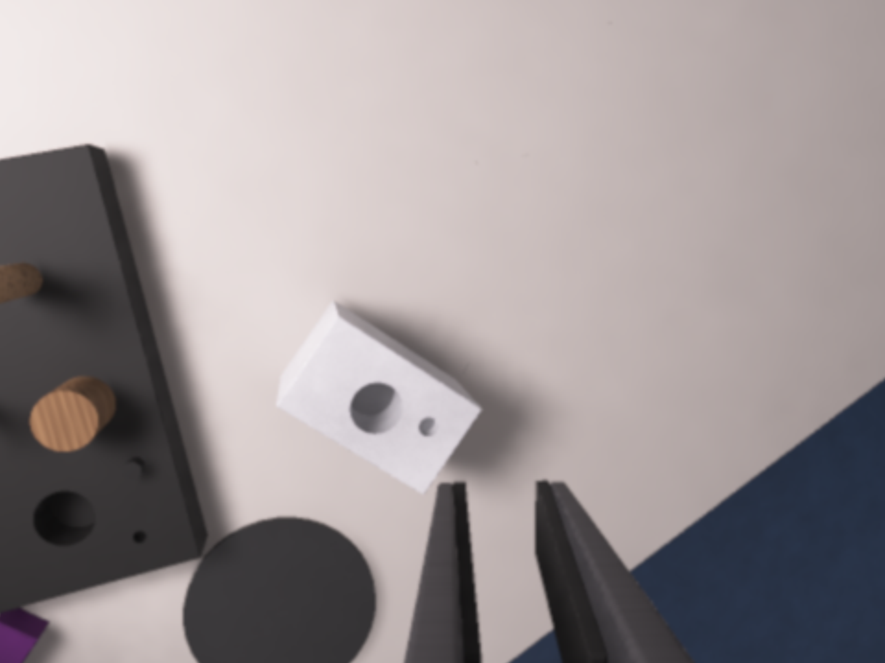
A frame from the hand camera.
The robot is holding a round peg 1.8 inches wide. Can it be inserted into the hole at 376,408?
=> No.
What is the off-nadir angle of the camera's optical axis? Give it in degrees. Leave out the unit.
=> 15
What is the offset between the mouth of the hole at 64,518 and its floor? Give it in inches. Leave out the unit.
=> 0.8
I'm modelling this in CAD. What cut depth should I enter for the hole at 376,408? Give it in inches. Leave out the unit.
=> 1.2
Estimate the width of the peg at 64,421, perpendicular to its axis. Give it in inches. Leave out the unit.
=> 1.0
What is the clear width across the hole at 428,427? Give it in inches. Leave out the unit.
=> 0.4
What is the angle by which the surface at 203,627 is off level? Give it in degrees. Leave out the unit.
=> 0
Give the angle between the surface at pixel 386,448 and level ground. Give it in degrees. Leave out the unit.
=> 0
